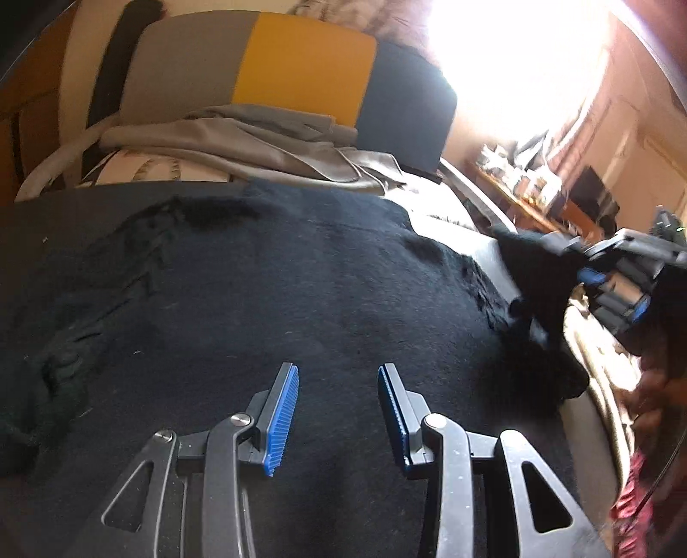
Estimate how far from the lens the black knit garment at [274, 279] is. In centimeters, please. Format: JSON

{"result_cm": 18.1}

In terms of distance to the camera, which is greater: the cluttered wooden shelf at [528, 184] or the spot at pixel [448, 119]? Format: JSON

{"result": "cluttered wooden shelf at [528, 184]"}

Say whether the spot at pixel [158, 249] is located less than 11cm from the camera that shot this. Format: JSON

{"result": false}

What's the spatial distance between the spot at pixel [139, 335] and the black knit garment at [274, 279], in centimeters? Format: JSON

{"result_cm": 9.9}

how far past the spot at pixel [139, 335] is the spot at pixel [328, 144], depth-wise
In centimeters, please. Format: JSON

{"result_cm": 51.4}

